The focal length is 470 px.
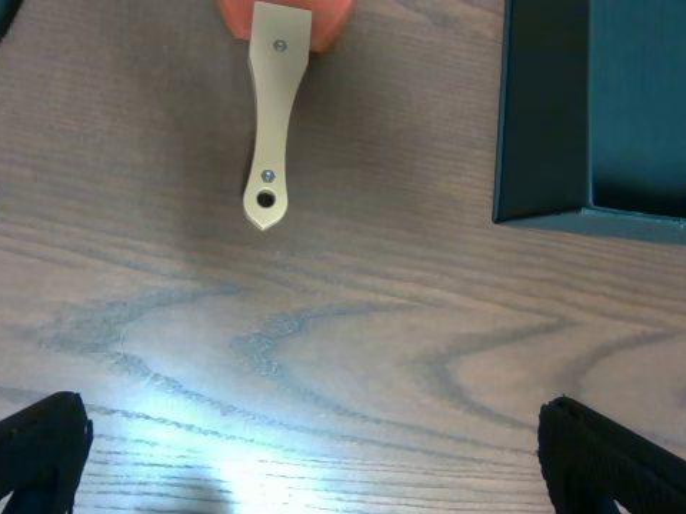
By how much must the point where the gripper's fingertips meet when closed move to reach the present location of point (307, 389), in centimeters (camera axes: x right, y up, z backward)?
(-1.4, -4.4, -17.8)

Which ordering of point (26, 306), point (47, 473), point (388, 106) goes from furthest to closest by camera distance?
point (388, 106)
point (26, 306)
point (47, 473)

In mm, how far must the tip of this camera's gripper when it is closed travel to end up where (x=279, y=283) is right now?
181

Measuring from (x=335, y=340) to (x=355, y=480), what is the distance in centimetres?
8.5

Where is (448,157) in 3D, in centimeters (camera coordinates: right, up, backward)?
(6.7, 6.3, -30.1)

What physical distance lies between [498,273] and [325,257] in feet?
0.374

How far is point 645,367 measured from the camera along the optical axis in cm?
32.9

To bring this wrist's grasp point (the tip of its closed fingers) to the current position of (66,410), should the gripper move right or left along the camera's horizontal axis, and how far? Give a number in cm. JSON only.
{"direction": "left", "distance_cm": 4.6}

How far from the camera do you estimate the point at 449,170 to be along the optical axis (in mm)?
300

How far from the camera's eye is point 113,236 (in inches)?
9.88

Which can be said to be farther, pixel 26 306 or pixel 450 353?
pixel 450 353

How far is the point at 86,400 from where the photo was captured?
245 millimetres

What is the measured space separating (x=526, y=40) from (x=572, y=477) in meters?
0.278

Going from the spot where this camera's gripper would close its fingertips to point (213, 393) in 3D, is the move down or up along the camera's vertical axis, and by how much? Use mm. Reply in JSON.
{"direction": "down", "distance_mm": 44}

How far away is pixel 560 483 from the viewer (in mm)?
90

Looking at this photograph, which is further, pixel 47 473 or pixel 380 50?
pixel 380 50

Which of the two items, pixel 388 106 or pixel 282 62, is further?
pixel 388 106

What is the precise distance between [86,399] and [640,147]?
389mm

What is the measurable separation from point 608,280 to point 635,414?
0.094 meters

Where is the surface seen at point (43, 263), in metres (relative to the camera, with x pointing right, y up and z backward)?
(-0.163, -0.004, -0.242)

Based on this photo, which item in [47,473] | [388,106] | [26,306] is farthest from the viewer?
[388,106]

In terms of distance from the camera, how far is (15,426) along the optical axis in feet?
0.237

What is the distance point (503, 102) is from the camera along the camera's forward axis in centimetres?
30.7

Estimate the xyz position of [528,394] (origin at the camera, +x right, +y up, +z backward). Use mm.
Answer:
(120, -90, -307)

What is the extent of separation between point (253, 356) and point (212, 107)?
0.147 metres

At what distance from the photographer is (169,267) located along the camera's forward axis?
0.845 feet

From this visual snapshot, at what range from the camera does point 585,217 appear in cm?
24.6
